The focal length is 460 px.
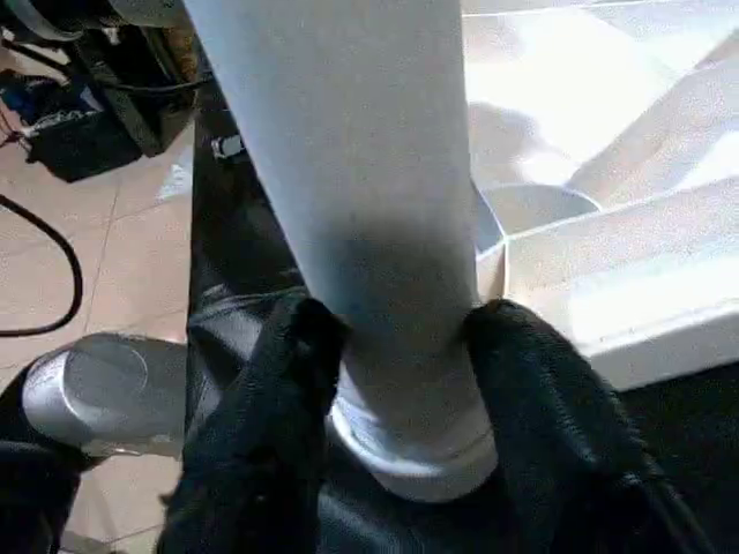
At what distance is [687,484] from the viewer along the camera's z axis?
144 mm

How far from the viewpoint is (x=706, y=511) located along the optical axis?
0.139m

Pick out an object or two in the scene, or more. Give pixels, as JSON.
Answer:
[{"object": "floor", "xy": [67, 217]}]
